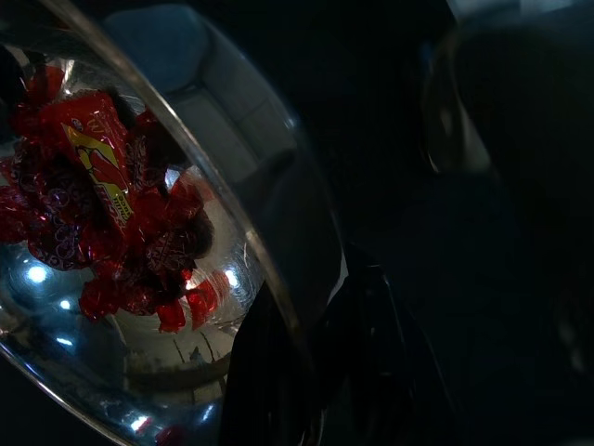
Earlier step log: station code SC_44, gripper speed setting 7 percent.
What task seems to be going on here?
Possibly picking up or placing wrapped sweets
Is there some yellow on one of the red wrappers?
Yes, one of the red wrappers has yellow on it.
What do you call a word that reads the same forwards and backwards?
A palindrome
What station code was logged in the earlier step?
The station code logged was SC_44.
Please tell me the depth of the shiny metal bowl at column 57, row 317 as seen from the camera. Reply in plain English.
The shiny metal bowl at column 57, row 317 sits about 7.7 in away.
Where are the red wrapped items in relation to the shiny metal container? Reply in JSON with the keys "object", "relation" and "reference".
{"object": "red wrapped items", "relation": "in", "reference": "shiny metal container"}
